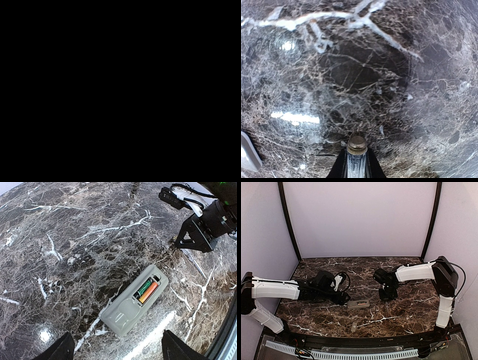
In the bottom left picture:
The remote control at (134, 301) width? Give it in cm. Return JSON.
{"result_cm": 5}

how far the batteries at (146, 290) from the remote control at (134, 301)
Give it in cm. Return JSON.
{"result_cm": 3}

